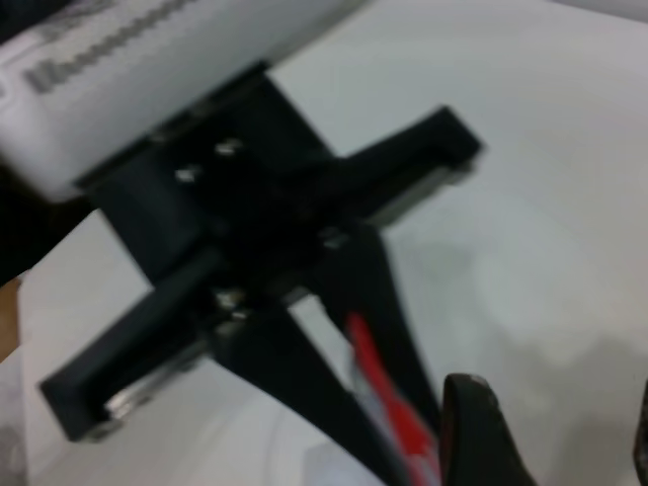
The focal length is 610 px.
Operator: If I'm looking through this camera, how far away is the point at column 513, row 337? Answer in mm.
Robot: 301 mm
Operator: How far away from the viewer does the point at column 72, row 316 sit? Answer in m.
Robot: 0.583 m
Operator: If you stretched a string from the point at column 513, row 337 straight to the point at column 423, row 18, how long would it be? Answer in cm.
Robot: 32.4 cm
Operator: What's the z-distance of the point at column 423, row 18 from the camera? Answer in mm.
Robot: 522 mm
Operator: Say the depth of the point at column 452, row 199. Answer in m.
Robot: 0.378 m
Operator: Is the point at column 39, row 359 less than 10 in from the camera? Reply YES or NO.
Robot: NO
